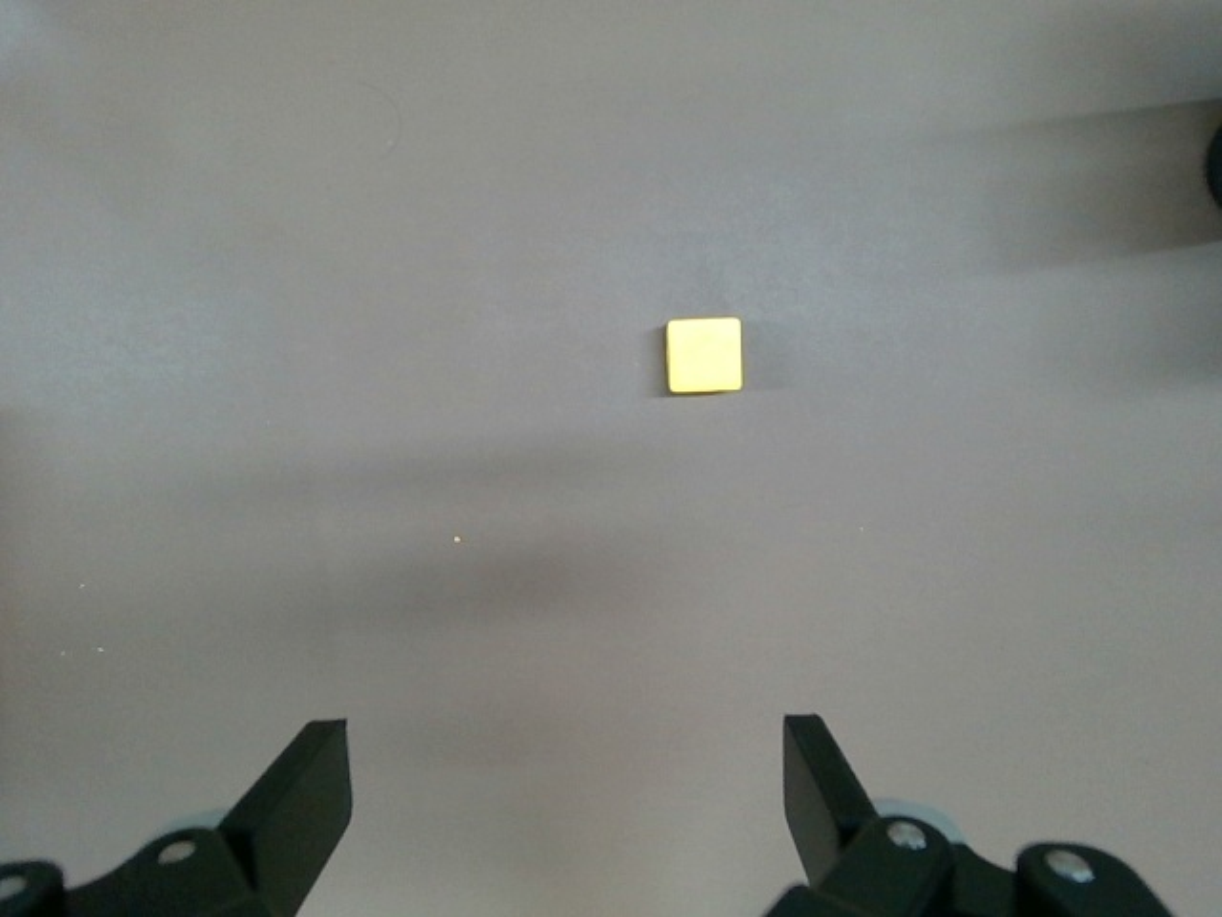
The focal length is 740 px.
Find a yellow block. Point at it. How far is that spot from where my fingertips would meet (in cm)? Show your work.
Where the fingertips would meet: at (567, 730), depth ≈ 16.4 cm
Yellow block: at (701, 344), depth ≈ 50.0 cm
Ahead = object depth − fingertip depth = 50.0 − 16.4 = 33.6 cm
Right of the fingertips ≈ 6.9 cm
Down from the fingertips ≈ -13.9 cm
Total distance = √(ahead² + right² + down²) = √(33.6² + 6.9² + (-13.9)²) = 37.0 cm
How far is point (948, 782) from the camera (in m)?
0.59
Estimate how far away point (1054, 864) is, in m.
0.10
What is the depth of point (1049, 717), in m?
0.58
